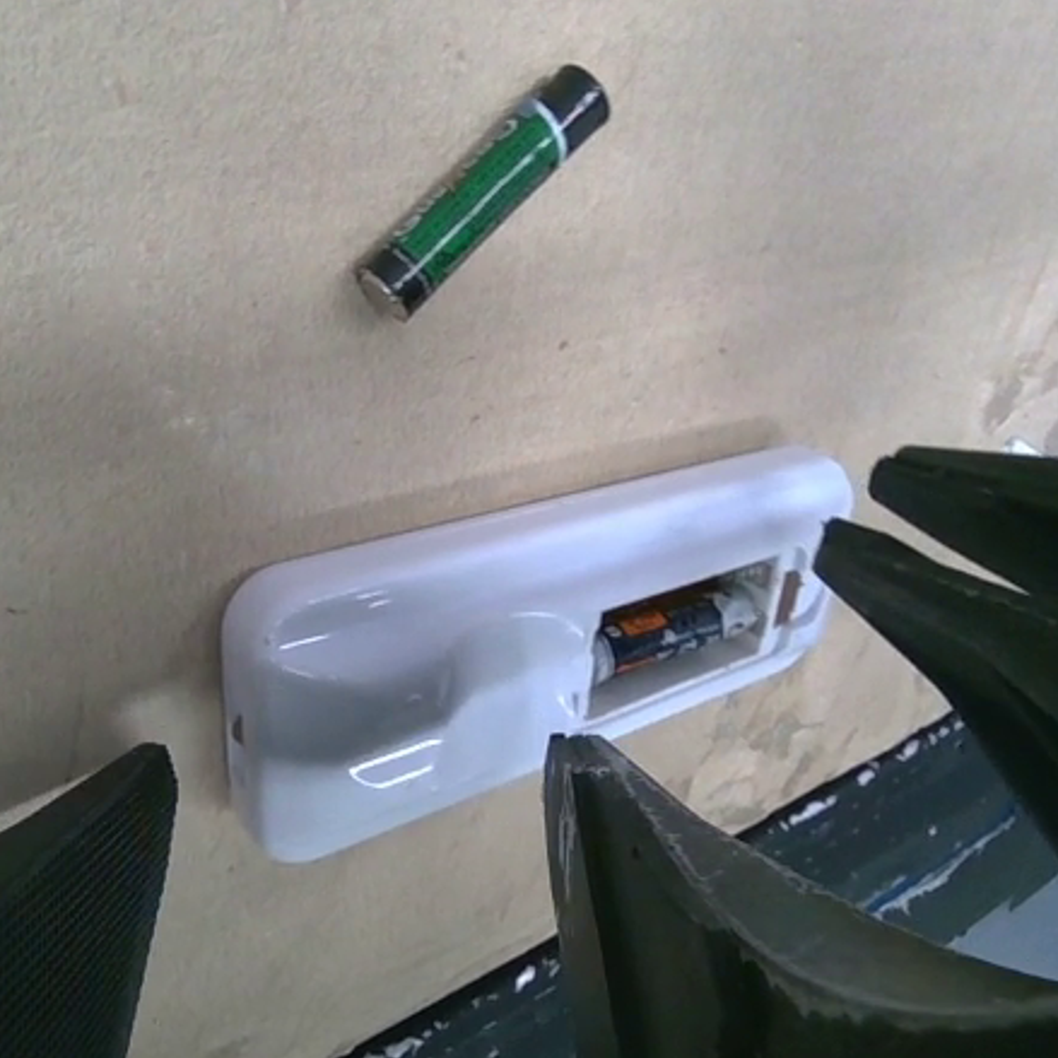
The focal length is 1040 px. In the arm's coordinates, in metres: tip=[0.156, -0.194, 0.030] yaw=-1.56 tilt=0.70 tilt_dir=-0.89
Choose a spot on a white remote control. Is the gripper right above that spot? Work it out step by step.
White remote control: at (427, 680)
Where the gripper would land: (356, 735)
Gap right in the picture ≈ 0.012 m
Gap up in the picture ≈ 0.006 m
Picture right, in the arm's axes = (cos(yaw), sin(yaw)) = (cos(-1.56), sin(-1.56)) = (0.011, -1.000)
Picture up, in the arm's axes = (-sin(yaw), cos(yaw)) = (1.000, 0.011)
Move = gap right × picture right + gap up × picture up = 0.012 × (0.011, -1.000) + 0.006 × (1.000, 0.011) = (0.006, -0.012) m
Target = tip + move = (0.156, -0.194) + (0.006, -0.012) = (0.162, -0.206) m
Length of the move = √(0.006² + (-0.012)²) = 0.013 m
Lined up (within 0.02 m)? 0.013 < 0.02, so yes
